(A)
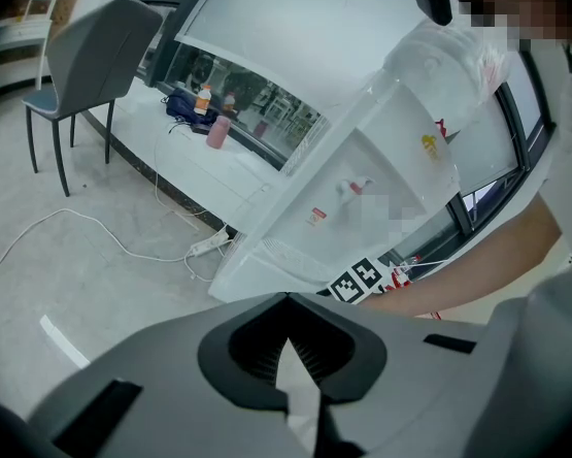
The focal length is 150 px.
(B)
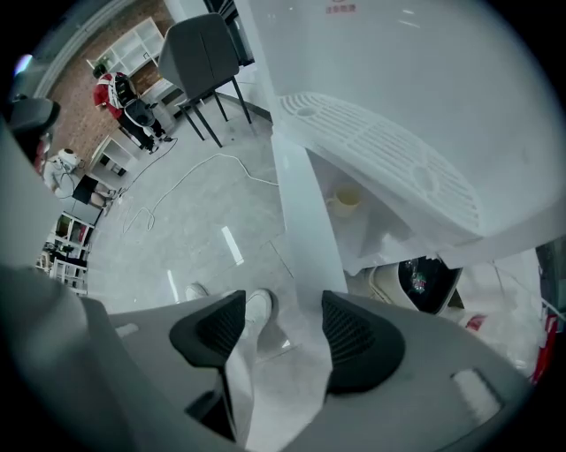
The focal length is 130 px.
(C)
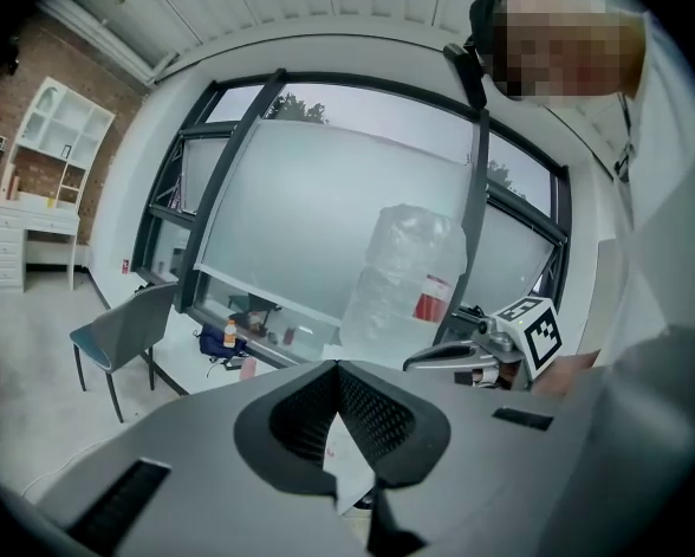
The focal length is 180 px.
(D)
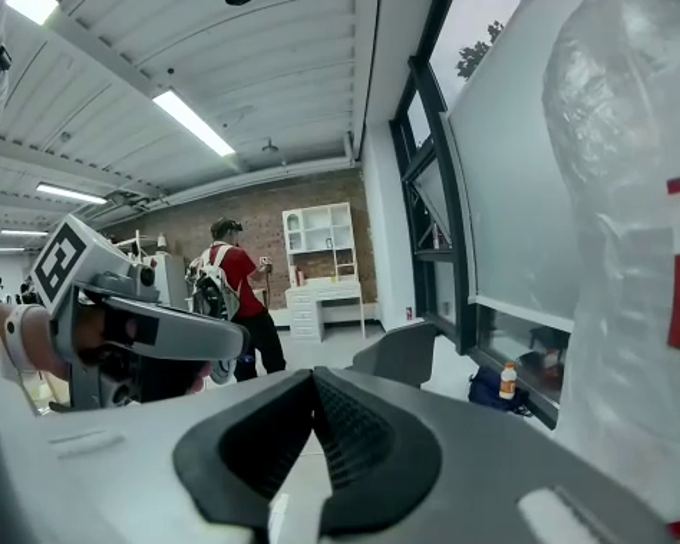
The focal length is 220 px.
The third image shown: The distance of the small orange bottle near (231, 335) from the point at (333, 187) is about 1132 mm.
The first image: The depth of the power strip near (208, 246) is 726 mm.
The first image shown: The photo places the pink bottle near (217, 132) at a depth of 583 mm.
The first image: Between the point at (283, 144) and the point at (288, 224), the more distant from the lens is the point at (283, 144).
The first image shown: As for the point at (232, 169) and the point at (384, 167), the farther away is the point at (232, 169).
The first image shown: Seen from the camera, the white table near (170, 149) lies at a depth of 591 mm.
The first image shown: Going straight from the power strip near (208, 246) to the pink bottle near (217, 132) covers 535 mm.
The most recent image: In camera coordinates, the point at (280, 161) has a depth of 3326 mm.
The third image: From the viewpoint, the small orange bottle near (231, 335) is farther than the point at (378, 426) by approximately 897 mm.
